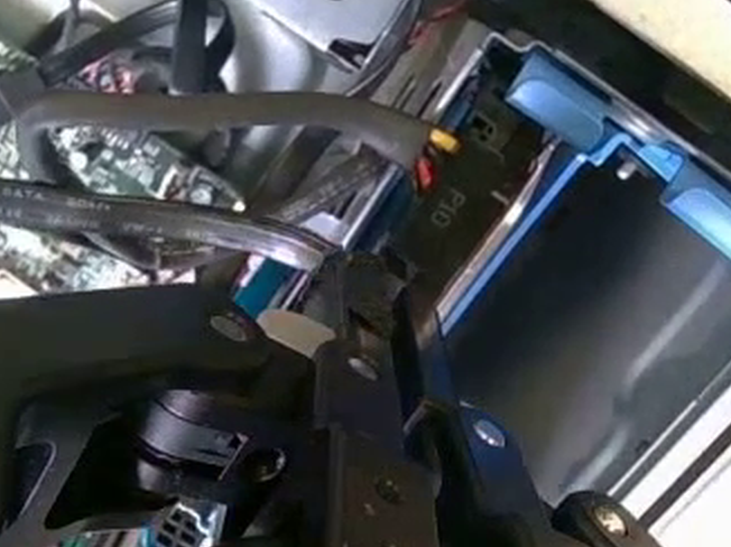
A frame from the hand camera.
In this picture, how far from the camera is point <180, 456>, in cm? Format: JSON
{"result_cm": 10.3}
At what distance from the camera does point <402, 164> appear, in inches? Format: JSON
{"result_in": 6.1}
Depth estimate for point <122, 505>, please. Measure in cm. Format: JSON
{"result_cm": 9.7}
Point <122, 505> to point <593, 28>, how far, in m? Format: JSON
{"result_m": 0.108}
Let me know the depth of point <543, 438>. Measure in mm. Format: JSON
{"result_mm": 209}
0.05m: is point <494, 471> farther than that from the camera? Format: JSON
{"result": true}
